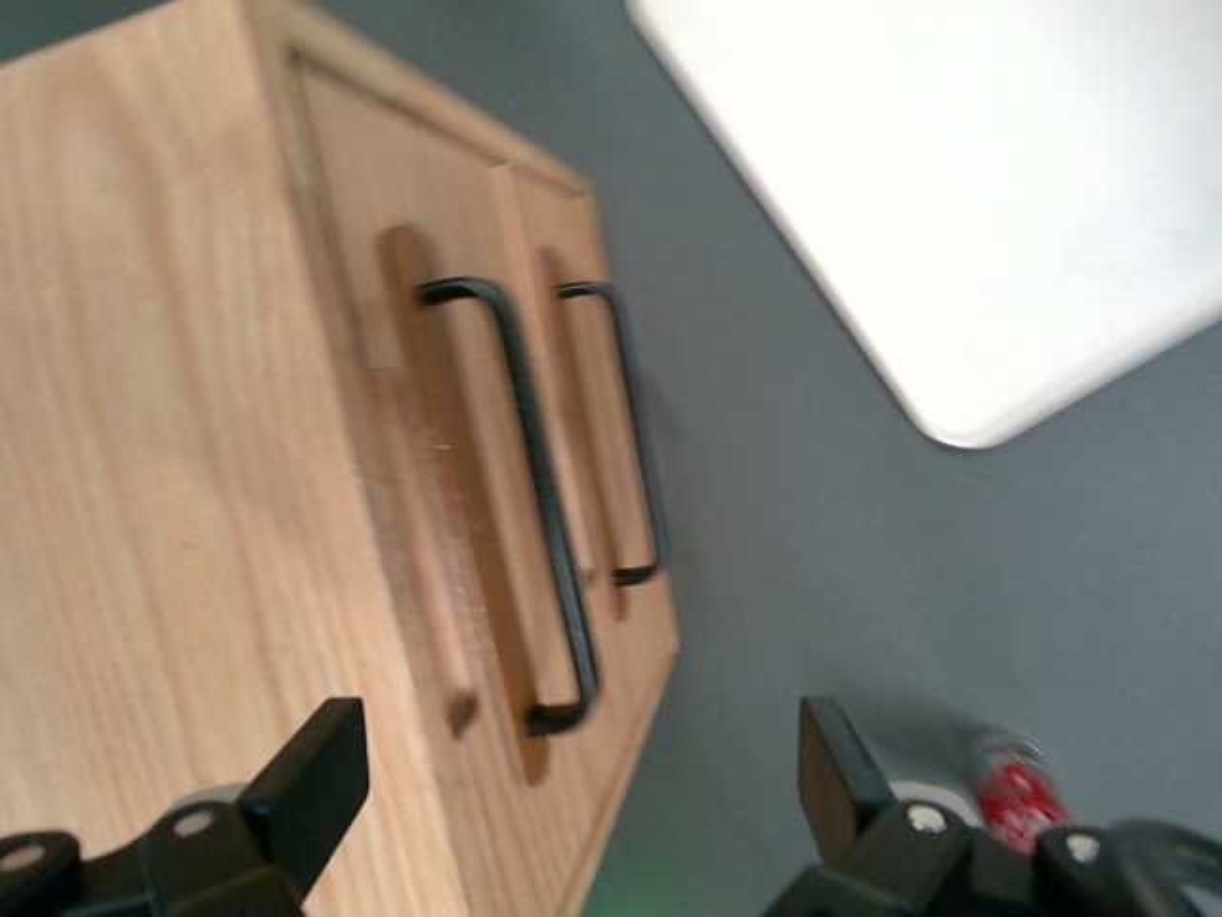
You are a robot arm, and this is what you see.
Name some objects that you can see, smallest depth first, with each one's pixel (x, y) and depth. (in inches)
1. wooden cabinet: [314, 379]; 7.9 in
2. white board: [1012, 209]; 17.6 in
3. red can: [1016, 797]; 18.1 in

